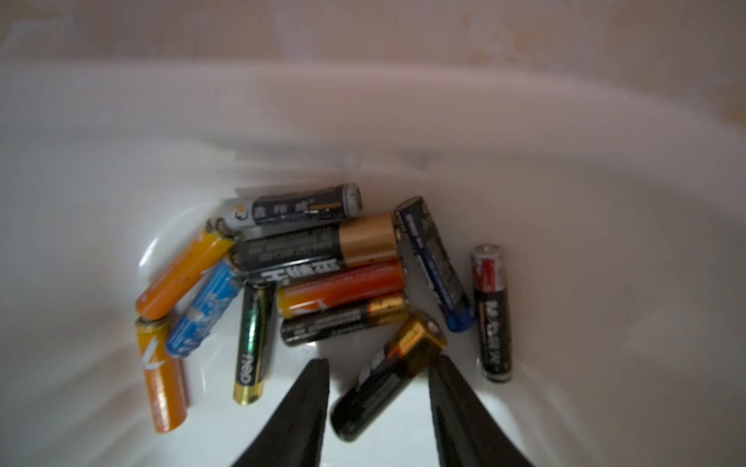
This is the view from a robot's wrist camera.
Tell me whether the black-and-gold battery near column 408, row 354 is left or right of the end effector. right
